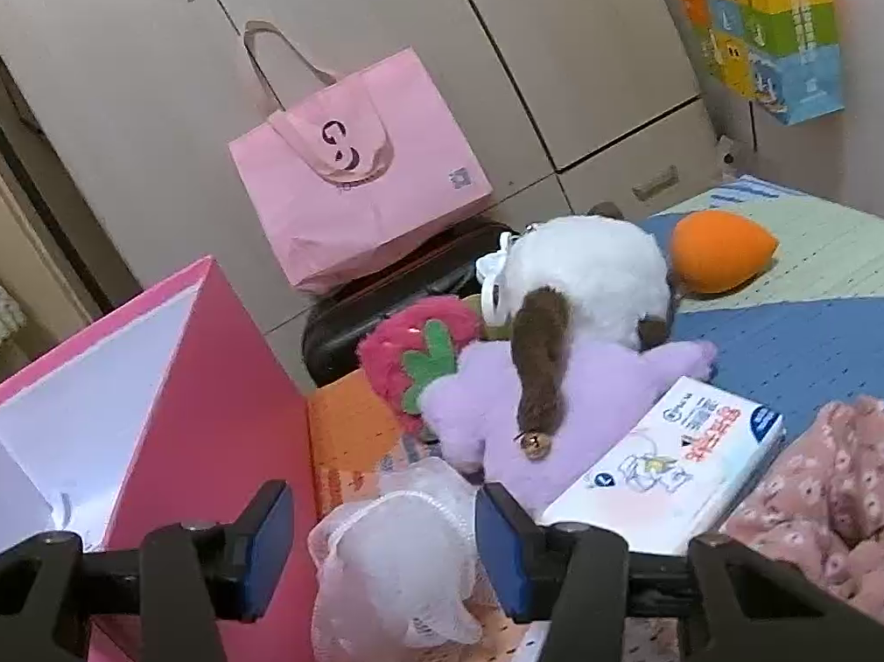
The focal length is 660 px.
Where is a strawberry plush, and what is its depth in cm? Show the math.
Location: (404, 348)
Endpoints: (382, 399), (448, 294)
Size in pixels = √((448 − 382)² + (399 − 294)²) = 124 px
Actual size ≈ 5.8 cm
Depth = focal length × actual size ÷ size in pixels = 660 × 5.8 ÷ 124 = 30.9 cm
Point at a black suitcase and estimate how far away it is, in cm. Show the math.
Location: (422, 269)
Endpoints: (301, 356), (509, 227)
Size in pixels = √((509 − 301)² + (356 − 227)²) = 245 px
Actual size ≈ 34.8 cm
Depth = focal length × actual size ÷ size in pixels = 660 × 34.8 ÷ 245 = 93.7 cm
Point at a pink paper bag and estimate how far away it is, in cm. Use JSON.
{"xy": [361, 173], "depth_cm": 90.3}
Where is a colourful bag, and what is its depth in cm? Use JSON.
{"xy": [763, 33], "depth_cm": 63.2}
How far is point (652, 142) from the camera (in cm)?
107.2
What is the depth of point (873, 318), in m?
0.211
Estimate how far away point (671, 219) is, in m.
0.381
